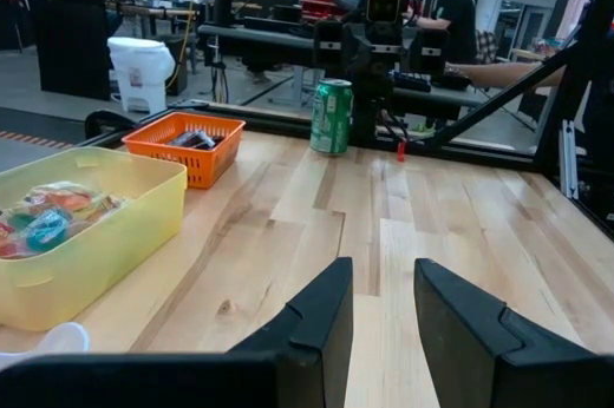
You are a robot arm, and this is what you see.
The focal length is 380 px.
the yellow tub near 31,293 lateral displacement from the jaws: 21.7 centimetres left.
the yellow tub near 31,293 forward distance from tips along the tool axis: 11.4 centimetres.
